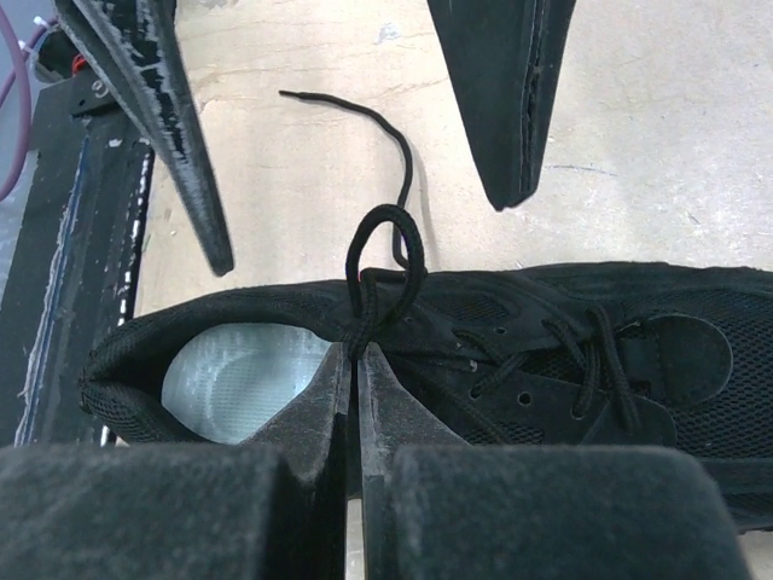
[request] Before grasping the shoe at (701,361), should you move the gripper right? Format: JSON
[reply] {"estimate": true}
